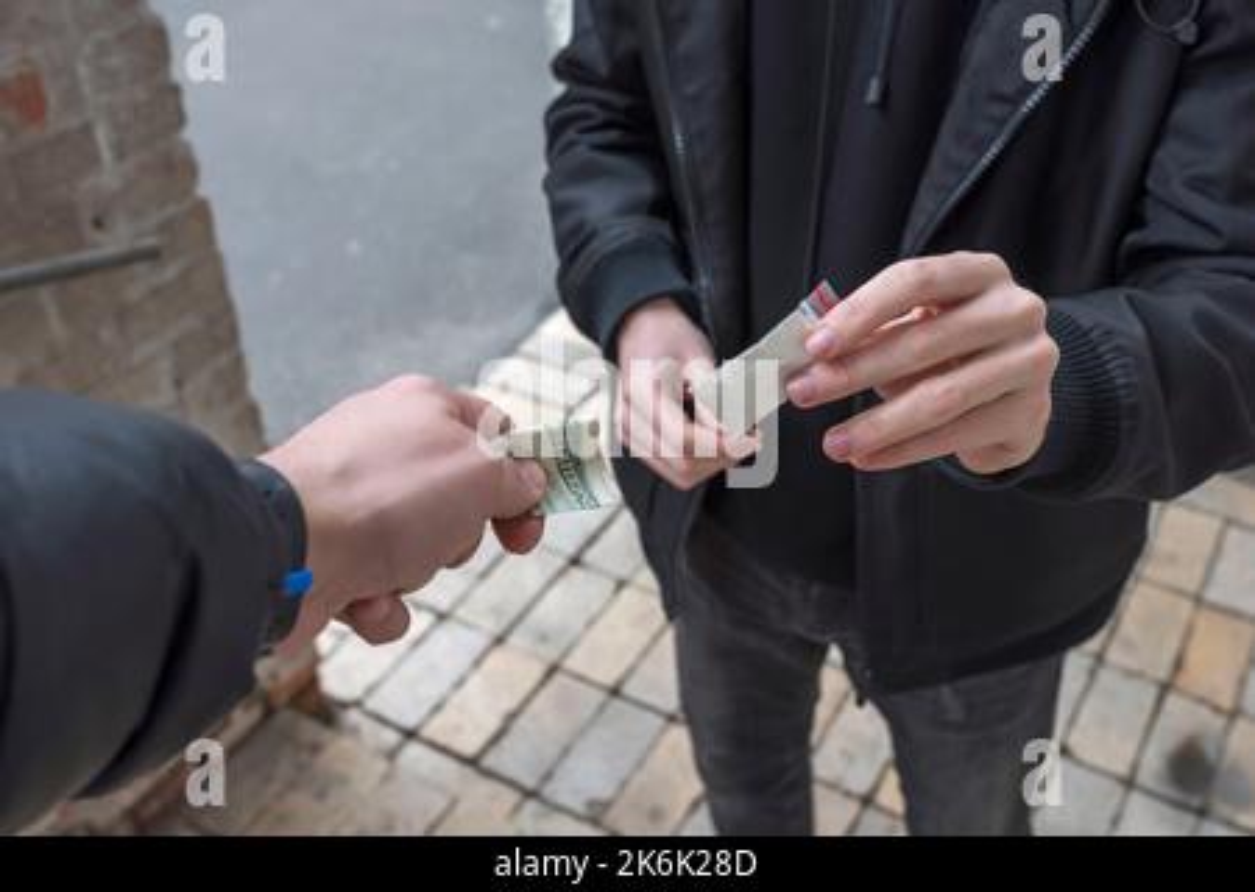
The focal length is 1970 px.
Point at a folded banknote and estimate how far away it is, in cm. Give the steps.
Location: (567, 464)
Endpoints: (517, 430), (617, 503)
Size in pixels = √((617 - 517)² + (503 - 430)²) = 124 px
Real size ≈ 5.5 cm
Distance = focal length · real size / size in pixels = 1970 · 5.5 / 124 = 87.4 cm
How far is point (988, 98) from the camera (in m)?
0.86
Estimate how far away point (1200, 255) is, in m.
0.86
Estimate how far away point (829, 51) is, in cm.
92.8
